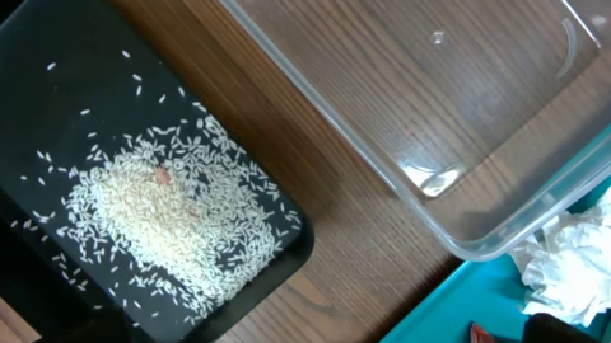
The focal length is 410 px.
Tell me the distance from the camera to the surface at (330,282). I need it in cm. Digits only. 30.3
Which is nearer to us in this shot, the surface at (36,41) or the surface at (292,75)? surface at (292,75)
If I'm looking through this camera, how far away is the surface at (391,275)? I need it in cm. Digits only. 29.9
distance from the surface at (266,327) to the surface at (544,90)? I need it in cm. Digits only. 26.3
What is the distance between the surface at (36,41) and the surface at (299,67), measured point to point? I need it in cm. Digits only. 18.3
Find the depth of the surface at (299,67). I need it in cm. Digits only. 28.9
Depth to the surface at (266,327), please. I need it in cm. Digits only. 31.0
